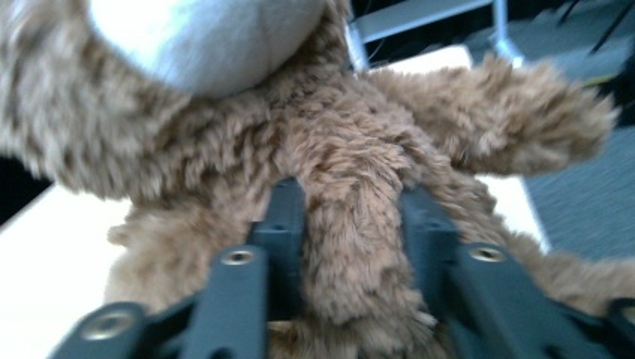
> What's the camera's distance to pixel (x=102, y=42)? Roughly is fine. Tell me briefly.
Roughly 4 inches.
> Which of these two is further from the camera: pixel (x=252, y=53), pixel (x=415, y=238)? Answer in a sentence.
Pixel (x=252, y=53) lies farther out.
> Seen from the camera, which is farther off, pixel (x=276, y=214) or pixel (x=222, y=322)? Answer in a sentence.
Pixel (x=276, y=214) is more distant.
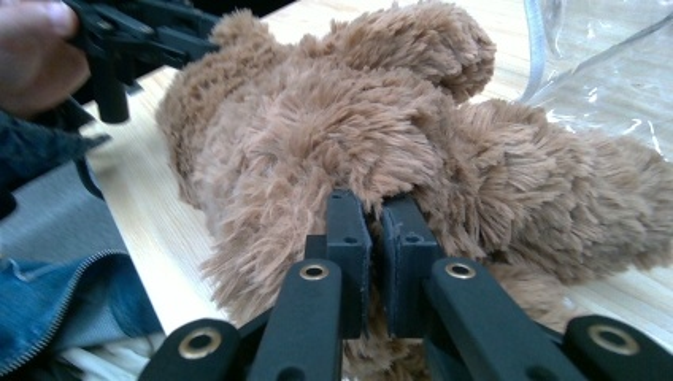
> What's the camera's distance to pixel (x=167, y=267)? Roughly is fine. Tell me briefly.
Roughly 10 inches.
> Seen from the camera, which is farther off, pixel (x=540, y=237) or pixel (x=246, y=259)? Answer in a sentence.
Pixel (x=540, y=237) is more distant.
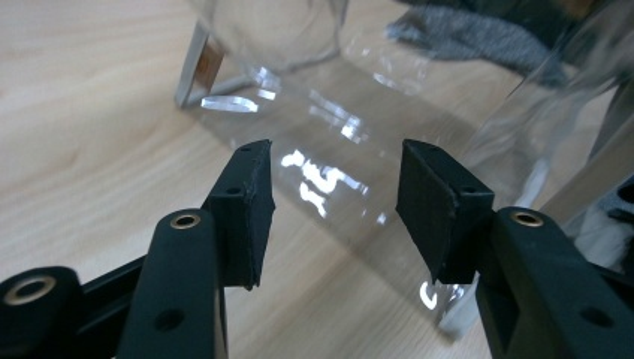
> What's the camera's distance to pixel (x=383, y=240)? Roughly is fine. Tell me briefly.
Roughly 8 inches.
> Seen from the camera, which is farther off, pixel (x=100, y=249) or pixel (x=383, y=75)? Answer in a sentence.
Pixel (x=383, y=75) is more distant.
